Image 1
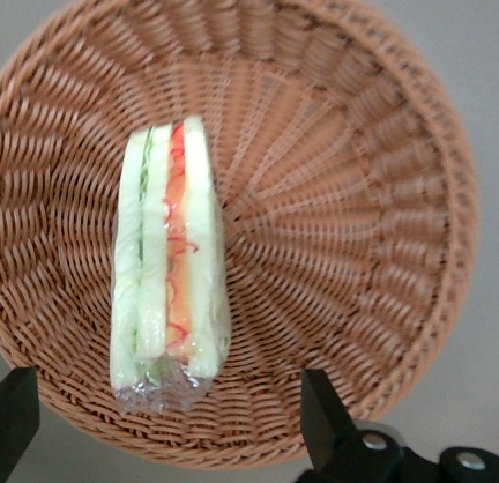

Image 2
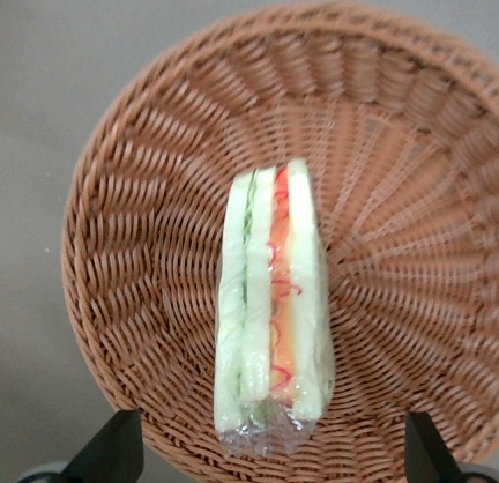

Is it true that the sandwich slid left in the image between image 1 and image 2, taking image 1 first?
no
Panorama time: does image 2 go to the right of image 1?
no
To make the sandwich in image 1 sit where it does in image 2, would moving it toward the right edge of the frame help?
yes
